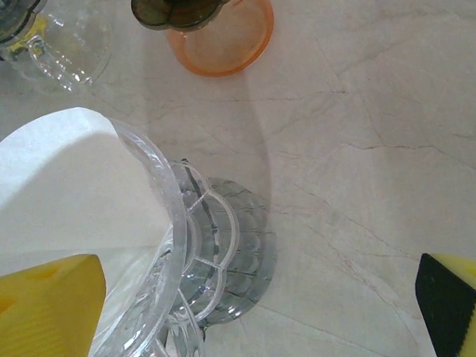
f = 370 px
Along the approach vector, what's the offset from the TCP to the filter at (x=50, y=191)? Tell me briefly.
About 5.7 cm, forward only.
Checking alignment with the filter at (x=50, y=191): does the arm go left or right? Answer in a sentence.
Pretty sure it's left.
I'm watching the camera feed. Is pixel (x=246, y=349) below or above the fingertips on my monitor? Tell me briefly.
Pixel (x=246, y=349) appears below the fingertips in the photo.
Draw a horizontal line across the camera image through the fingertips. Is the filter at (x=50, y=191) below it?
No.
